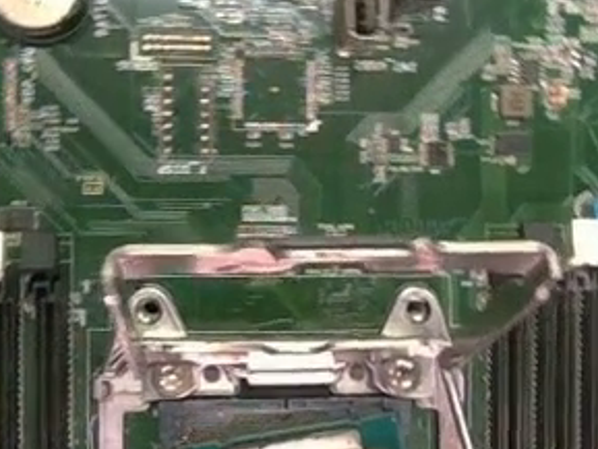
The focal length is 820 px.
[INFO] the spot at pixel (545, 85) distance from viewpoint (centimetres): 18.0
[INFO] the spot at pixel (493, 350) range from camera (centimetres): 17.6
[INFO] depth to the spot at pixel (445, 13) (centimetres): 17.7
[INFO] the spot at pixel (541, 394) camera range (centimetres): 17.7
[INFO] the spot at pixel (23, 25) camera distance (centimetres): 16.0
